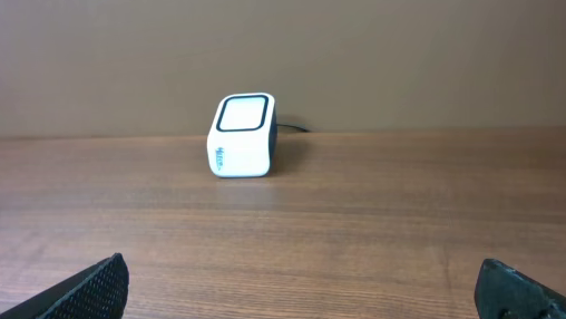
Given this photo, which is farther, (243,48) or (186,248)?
(243,48)

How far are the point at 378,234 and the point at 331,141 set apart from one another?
0.244 metres

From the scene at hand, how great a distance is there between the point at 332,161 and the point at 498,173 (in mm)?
223

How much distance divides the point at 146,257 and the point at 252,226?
4.60 inches

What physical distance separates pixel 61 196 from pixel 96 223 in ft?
0.375

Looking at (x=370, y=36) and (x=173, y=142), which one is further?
(x=173, y=142)

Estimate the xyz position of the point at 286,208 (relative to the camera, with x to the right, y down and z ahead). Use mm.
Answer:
(5, 59, 448)

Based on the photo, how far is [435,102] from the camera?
57.0cm

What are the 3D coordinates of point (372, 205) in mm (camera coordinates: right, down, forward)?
(108, 55, 431)

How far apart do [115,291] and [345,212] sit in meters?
0.354

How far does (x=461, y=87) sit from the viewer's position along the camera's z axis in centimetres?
55.0

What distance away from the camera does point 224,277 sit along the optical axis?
359mm

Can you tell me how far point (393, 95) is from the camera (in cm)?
57.9

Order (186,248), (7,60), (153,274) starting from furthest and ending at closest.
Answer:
(7,60), (186,248), (153,274)

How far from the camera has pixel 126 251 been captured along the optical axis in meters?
0.413

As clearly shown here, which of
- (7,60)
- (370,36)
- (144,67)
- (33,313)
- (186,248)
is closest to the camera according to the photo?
(33,313)

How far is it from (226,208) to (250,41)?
28.0 cm

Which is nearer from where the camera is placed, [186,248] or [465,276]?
[465,276]

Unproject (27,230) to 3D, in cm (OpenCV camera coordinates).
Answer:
(-32.3, 8.9, 47.5)

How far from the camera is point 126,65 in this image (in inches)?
25.60

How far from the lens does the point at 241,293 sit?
338 mm

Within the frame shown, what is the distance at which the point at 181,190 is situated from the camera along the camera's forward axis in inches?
20.40

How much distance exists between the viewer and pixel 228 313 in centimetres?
32.1
